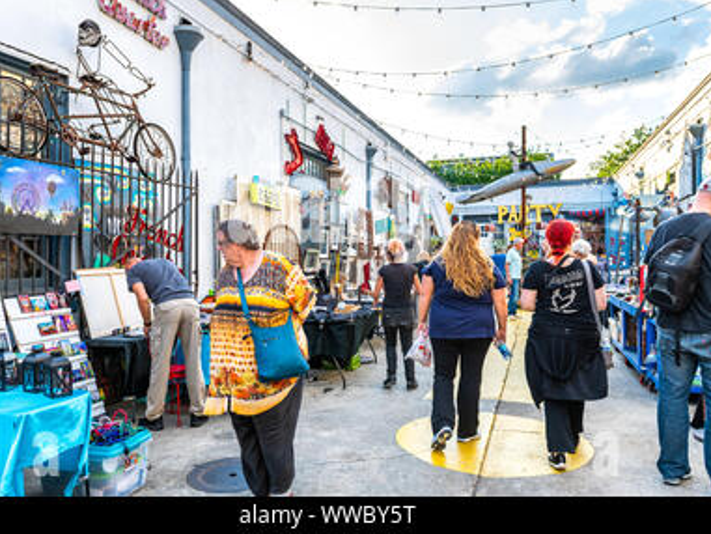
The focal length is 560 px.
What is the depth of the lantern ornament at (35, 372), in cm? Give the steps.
Opposite edges: (37, 345), (32, 392)
Physical span ≈ 27.4 cm
Span in the image = √((37 - 32)² + (392 - 345)²) = 47 px
Distance = focal length · physical span / span in the image = 560 · 27.4 / 47 = 326.5 cm
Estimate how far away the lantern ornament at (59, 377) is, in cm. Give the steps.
Opposite edges: (57, 350), (60, 397)
Physical span ≈ 26.4 cm
Span in the image = √((60 - 57)² + (397 - 350)²) = 47 px
Distance = focal length · physical span / span in the image = 560 · 26.4 / 47 = 314.6 cm
